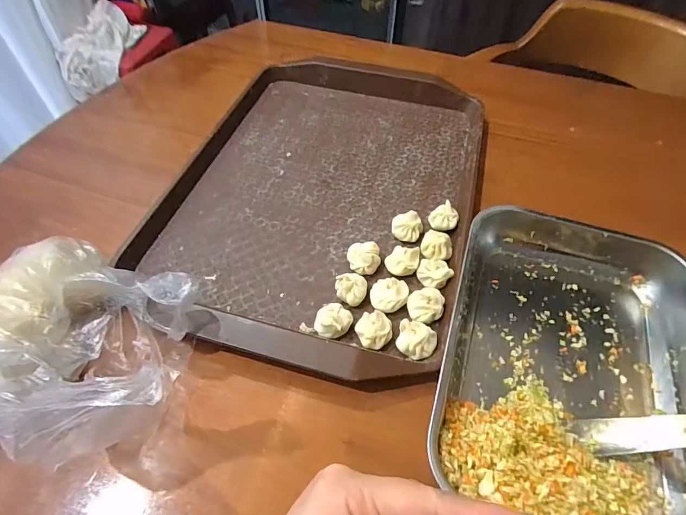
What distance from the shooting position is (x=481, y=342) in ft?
1.069

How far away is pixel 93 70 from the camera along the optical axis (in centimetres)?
139.5

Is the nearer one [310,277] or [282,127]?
[310,277]

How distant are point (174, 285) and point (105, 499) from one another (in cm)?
14.6

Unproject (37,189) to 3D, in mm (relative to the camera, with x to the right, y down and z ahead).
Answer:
(-329, -74, 423)

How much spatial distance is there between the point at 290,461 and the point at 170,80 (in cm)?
55.6

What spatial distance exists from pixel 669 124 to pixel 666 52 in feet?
1.568

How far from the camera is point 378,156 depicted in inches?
18.03

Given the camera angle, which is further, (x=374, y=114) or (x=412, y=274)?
(x=374, y=114)

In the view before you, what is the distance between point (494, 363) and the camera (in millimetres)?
315

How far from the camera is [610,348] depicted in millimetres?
324

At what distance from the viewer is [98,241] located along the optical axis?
1.380 ft

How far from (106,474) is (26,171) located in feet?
1.145

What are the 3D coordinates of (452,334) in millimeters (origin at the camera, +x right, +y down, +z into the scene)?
(79, 56, 285)

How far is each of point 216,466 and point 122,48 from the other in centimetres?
158.2

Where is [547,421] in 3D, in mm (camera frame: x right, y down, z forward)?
(136, 109, 260)

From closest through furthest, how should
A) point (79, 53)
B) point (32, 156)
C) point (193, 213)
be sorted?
point (193, 213) < point (32, 156) < point (79, 53)

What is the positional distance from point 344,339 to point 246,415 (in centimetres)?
9.3

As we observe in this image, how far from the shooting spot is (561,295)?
0.353 meters

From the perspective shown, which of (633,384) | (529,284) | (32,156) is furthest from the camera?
(32,156)

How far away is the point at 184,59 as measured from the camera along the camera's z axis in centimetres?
61.5

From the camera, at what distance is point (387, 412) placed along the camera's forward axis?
0.955ft

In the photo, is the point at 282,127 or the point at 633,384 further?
the point at 282,127
